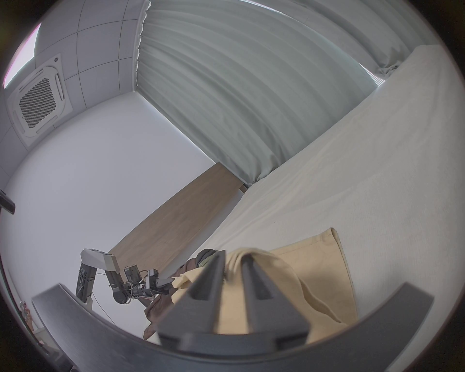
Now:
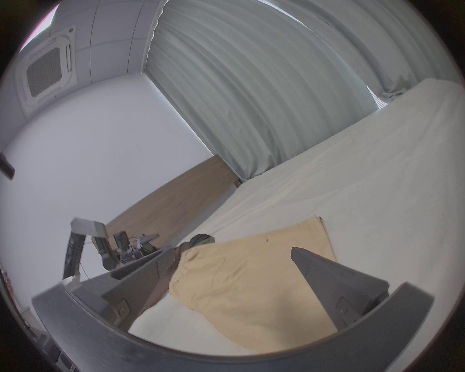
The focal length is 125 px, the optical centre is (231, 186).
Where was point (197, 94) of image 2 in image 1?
[190, 105]
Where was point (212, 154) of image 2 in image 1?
[214, 162]
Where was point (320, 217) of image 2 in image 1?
[331, 228]
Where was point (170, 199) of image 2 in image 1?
[176, 214]
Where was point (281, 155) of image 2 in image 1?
[283, 153]
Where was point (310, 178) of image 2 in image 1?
[316, 176]
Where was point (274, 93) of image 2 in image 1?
[266, 89]
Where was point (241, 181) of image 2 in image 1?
[247, 185]
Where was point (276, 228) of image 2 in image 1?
[282, 241]
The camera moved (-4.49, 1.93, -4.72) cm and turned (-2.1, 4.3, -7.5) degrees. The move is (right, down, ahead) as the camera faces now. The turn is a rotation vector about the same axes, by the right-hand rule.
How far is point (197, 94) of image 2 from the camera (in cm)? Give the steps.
In image 1: (190, 105)
Lens distortion: too large to triangulate
Depth: about 115.7 cm
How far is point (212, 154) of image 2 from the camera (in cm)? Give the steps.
In image 1: (214, 162)
Lens distortion: small
Without the rotation = (214, 162) rotated by (2.1, -4.3, 7.5) degrees = (208, 154)
Shift in x = 208 - 212 = -4 px, too small to triangulate
Depth: about 151.4 cm
